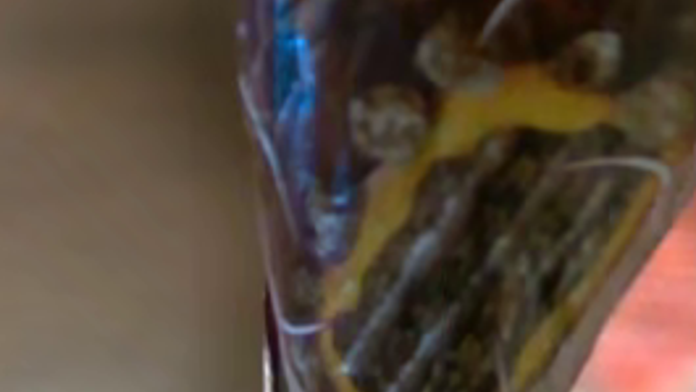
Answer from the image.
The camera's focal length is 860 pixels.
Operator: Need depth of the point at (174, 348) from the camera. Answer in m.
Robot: The camera sees the point at (174, 348) at a depth of 0.188 m.
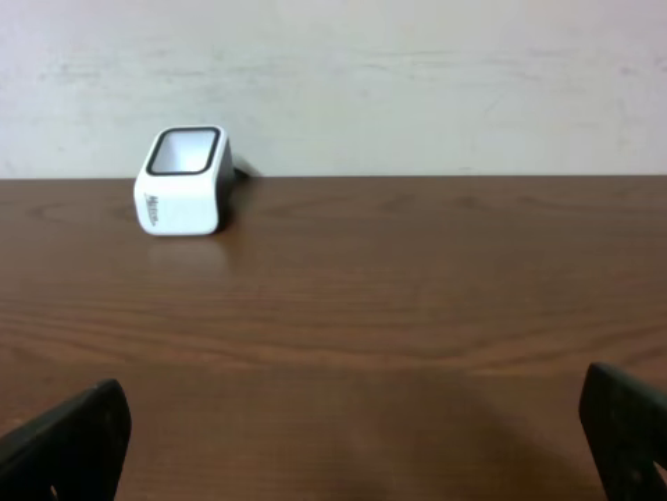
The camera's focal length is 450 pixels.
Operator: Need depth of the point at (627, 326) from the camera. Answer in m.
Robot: The camera sees the point at (627, 326) at a depth of 0.333 m.
